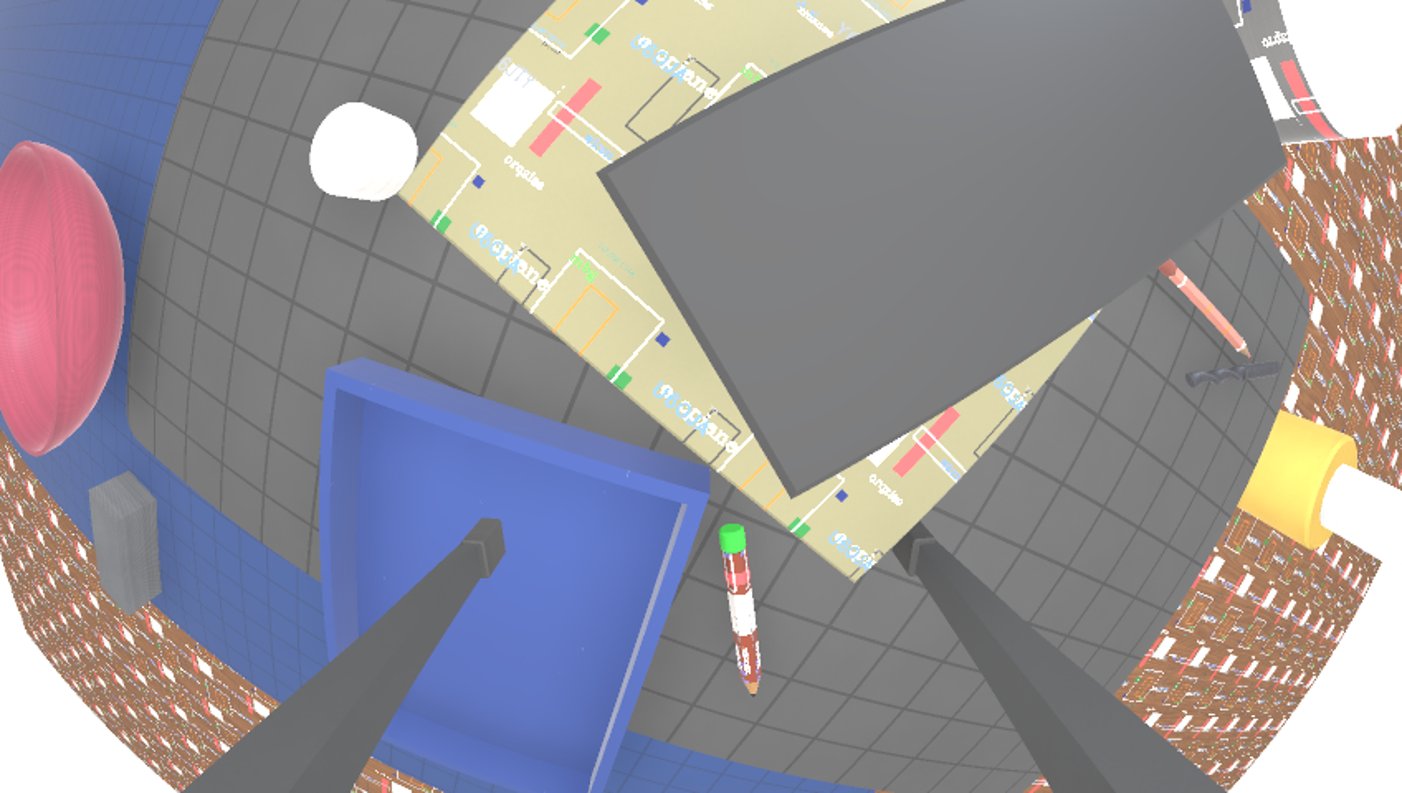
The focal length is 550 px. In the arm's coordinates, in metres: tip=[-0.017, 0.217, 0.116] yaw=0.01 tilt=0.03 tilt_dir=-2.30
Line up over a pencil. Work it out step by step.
Pencil: pixel (741, 603)
Spot straight below the gripper: (701, 444)
Error right in the image ≈ 0.016 m
Error up in the image ≈ -0.068 m
Image right, in the arm's axes = (cos(yaw), sin(yaw)) = (cos(0.01), sin(0.01)) = (1.000, 0.010)
Image up, in the arm's axes = (-sin(yaw), cos(yaw)) = (-0.010, 1.000)
Move = error right × image right + error up × image up = 0.016 × (1.000, 0.010) + (-0.068) × (-0.010, 1.000) = (0.017, -0.068) m
Target = tip + move = (-0.017, 0.217) + (0.017, -0.068) = (0.000, 0.149) m
Length of the move = √(0.017² + (-0.068)²) = 0.070 m
Lined up to begin with (within 0.02 m)? 0.070 ≥ 0.02, so no
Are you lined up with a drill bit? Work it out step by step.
Drill bit: pixel (1234, 374)
Spot straight below the gripper: (701, 444)
Error right in the image ≈ 0.284 m
Error up in the image ≈ 0.032 m
Image right, in the arm's axes = (cos(yaw), sin(yaw)) = (cos(0.01), sin(0.01)) = (1.000, 0.010)
Image up, in the arm's axes = (-sin(yaw), cos(yaw)) = (-0.010, 1.000)
Move = error right × image right + error up × image up = 0.284 × (1.000, 0.010) + 0.032 × (-0.010, 1.000) = (0.284, 0.035) m
Target = tip + move = (-0.017, 0.217) + (0.284, 0.035) = (0.267, 0.252) m
Length of the move = √(0.284² + 0.035²) = 0.286 m
Lined up (within 0.02 m)? 0.286 ≥ 0.02, so no
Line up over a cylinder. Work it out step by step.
Cylinder: pixel (362, 152)
Spot straight below the gripper: (701, 444)
Error right in the image ≈ -0.122 m
Error up in the image ≈ 0.117 m
Image right, in the arm's axes = (cos(yaw), sin(yaw)) = (cos(0.01), sin(0.01)) = (1.000, 0.010)
Image up, in the arm's axes = (-sin(yaw), cos(yaw)) = (-0.010, 1.000)
Move = error right × image right + error up × image up = -0.122 × (1.000, 0.010) + 0.117 × (-0.010, 1.000) = (-0.123, 0.116) m
Target = tip + move = (-0.017, 0.217) + (-0.123, 0.116) = (-0.140, 0.333) m
Length of the move = √((-0.123)² + 0.116²) = 0.169 m
Lined up to begin with (within 0.02 m)? 0.169 ≥ 0.02, so no
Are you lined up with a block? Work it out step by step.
Block: pixel (126, 541)
Spot straight below the gripper: (701, 444)
Error right in the image ≈ -0.370 m
Error up in the image ≈ -0.068 m
Image right, in the arm's axes = (cos(yaw), sin(yaw)) = (cos(0.01), sin(0.01)) = (1.000, 0.010)
Image up, in the arm's axes = (-sin(yaw), cos(yaw)) = (-0.010, 1.000)
Move = error right × image right + error up × image up = -0.370 × (1.000, 0.010) + (-0.068) × (-0.010, 1.000) = (-0.369, -0.072) m
Target = tip + move = (-0.017, 0.217) + (-0.369, -0.072) = (-0.386, 0.145) m
Length of the move = √((-0.369)² + (-0.072)²) = 0.376 m
Lined up (within 0.02 m)? 0.376 ≥ 0.02, so no
